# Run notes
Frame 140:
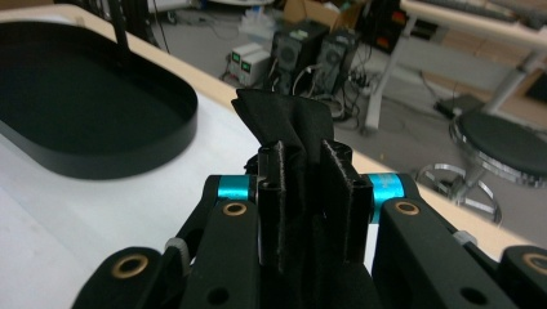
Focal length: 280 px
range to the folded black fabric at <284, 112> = 130 millimetres.
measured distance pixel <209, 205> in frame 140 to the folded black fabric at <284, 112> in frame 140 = 66 millimetres.
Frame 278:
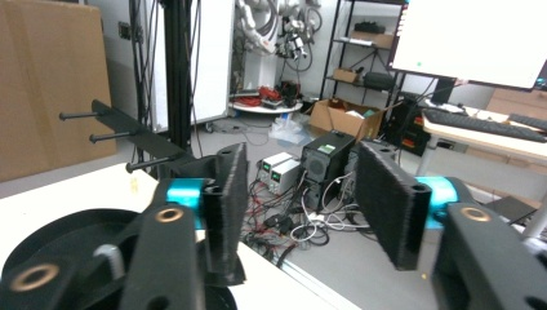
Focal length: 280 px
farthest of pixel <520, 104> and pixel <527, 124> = Pixel <520, 104>.
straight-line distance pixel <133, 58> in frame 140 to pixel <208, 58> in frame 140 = 1648 millimetres.
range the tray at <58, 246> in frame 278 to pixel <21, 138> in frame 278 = 1526 millimetres.
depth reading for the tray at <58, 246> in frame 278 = 366 millimetres.
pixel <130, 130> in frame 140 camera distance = 278 millimetres.
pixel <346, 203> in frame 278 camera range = 1641 millimetres.
